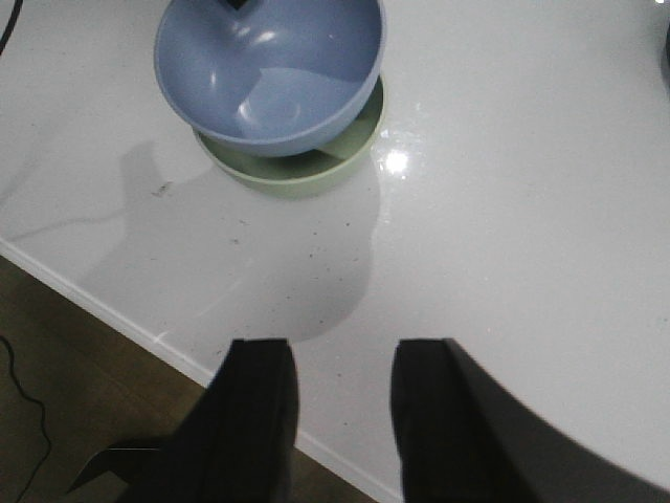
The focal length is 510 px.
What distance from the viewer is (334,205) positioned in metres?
0.382

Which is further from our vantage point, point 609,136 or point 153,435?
point 153,435

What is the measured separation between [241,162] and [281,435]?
299 mm

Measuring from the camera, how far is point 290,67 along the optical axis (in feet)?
1.267

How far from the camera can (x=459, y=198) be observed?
0.380 meters

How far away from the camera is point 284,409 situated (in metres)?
0.096

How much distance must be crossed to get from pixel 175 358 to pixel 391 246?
16.5 centimetres

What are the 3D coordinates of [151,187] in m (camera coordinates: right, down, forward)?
(-0.138, -0.040, 0.397)

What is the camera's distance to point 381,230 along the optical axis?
0.372 meters

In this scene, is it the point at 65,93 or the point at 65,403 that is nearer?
the point at 65,93

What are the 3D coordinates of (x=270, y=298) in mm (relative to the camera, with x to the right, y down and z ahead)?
(-42, 40, 355)

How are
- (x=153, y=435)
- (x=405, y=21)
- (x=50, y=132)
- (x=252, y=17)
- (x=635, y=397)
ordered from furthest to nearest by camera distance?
(x=153, y=435) → (x=405, y=21) → (x=50, y=132) → (x=252, y=17) → (x=635, y=397)

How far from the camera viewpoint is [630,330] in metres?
0.334

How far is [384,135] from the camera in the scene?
16.01 inches

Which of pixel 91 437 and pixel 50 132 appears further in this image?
pixel 91 437

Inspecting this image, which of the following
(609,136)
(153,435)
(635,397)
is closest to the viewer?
(635,397)

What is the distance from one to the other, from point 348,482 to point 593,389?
0.161 m

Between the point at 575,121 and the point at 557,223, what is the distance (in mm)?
93

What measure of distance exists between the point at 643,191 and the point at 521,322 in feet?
0.454

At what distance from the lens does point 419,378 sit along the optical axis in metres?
0.098

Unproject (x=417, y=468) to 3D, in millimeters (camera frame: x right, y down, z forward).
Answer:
(14, 37, 85)

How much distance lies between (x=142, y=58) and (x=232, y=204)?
0.172 m

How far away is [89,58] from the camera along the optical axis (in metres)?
0.454
